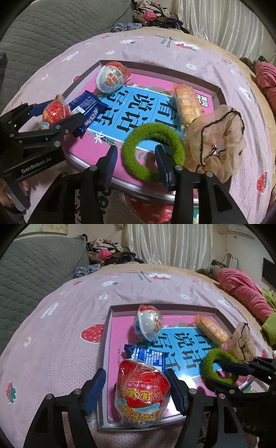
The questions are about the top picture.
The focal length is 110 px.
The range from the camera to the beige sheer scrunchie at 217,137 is 0.093 metres.
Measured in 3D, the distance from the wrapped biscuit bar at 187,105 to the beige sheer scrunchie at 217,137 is 0.072 metres.
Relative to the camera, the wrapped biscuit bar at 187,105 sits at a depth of 0.149 metres.
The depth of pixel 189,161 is 0.105 metres.
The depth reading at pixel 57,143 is 0.074 metres.
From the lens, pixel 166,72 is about 0.212 metres away.
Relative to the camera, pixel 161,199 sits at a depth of 0.085 metres.
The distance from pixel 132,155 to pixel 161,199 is 0.062 metres.
